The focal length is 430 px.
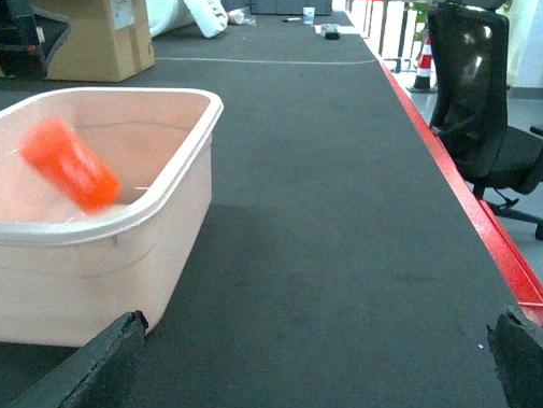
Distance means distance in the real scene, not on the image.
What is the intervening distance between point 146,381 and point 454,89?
1.70 metres

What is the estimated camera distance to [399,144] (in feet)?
2.70

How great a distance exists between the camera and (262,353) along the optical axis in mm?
368

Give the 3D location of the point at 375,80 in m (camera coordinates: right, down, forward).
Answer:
(0.301, -0.357, 1.261)

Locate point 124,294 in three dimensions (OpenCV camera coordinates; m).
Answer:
(-0.112, 0.069, 0.324)

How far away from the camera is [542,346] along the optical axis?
0.08 meters

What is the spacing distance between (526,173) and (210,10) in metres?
1.48

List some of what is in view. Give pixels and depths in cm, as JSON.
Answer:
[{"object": "office chair", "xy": [495, 87], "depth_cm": 147.8}, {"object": "box wall", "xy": [63, 283], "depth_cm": 30.5}]

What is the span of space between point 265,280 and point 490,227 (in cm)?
30.9

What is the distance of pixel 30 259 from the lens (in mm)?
290

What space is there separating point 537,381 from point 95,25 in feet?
4.25

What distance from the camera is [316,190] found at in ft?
2.13

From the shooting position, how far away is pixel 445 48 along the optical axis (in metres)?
1.67

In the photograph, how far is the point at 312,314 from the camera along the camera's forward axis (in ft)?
1.34

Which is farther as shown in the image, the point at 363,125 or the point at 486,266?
the point at 363,125

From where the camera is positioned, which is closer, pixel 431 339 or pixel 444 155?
pixel 431 339

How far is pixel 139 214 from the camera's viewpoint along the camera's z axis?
0.929ft

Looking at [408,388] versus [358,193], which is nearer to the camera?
[408,388]
